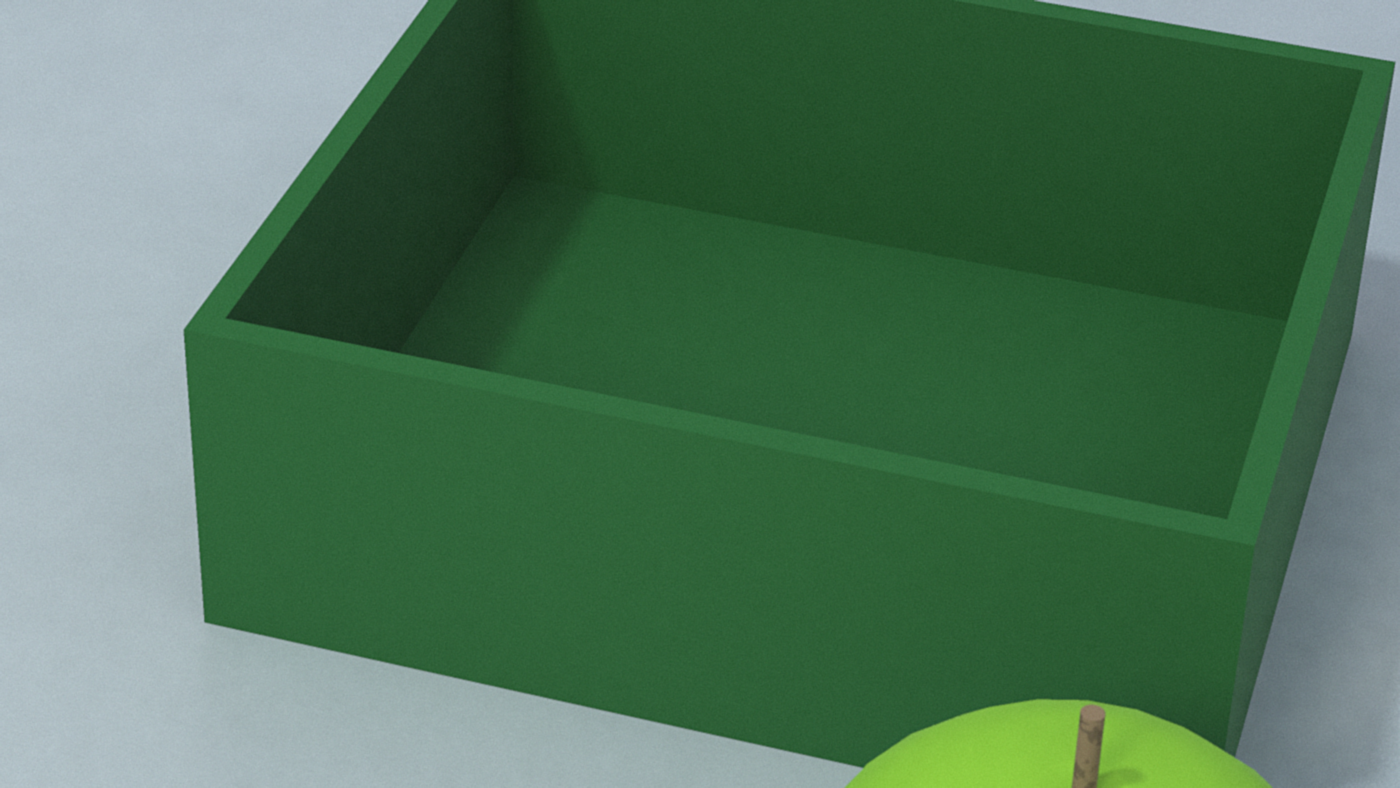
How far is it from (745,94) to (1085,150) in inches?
2.01

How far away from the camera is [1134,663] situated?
0.428 metres

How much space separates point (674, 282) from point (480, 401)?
0.100 meters

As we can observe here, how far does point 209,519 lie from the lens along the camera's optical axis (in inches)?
18.06

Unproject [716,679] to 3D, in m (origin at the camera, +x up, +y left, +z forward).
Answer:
(-0.035, -0.002, 0.449)

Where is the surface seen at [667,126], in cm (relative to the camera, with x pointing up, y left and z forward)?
(4.0, 0.5, 53.9)

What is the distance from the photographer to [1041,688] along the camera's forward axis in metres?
0.434

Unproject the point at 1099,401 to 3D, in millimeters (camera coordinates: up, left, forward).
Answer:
(-1, -56, 509)

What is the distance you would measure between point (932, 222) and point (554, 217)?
0.057 m

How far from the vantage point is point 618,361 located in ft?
1.686

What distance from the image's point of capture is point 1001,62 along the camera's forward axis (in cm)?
51.6

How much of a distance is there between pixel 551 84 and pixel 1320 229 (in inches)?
5.08

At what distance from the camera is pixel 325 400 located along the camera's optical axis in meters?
0.442

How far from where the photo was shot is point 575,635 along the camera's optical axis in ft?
1.481

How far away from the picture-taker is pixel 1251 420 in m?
0.506

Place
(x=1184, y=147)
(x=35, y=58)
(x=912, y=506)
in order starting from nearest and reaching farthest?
(x=912, y=506) < (x=1184, y=147) < (x=35, y=58)

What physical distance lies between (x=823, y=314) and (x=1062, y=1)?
107 mm

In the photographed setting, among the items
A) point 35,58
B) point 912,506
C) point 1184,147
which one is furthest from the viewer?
point 35,58

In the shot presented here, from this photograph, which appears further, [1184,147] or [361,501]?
[1184,147]

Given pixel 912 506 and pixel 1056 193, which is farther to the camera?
pixel 1056 193

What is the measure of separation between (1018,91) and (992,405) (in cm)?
4.6

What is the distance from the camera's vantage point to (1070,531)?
16.51 inches

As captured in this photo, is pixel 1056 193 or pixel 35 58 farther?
pixel 35 58
